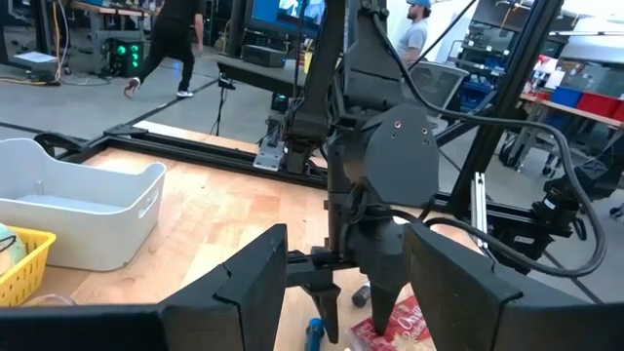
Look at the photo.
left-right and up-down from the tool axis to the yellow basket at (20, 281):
26.5 cm to the left, then 12.0 cm down
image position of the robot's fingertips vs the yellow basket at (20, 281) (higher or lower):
higher
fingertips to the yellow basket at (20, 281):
31.7 cm
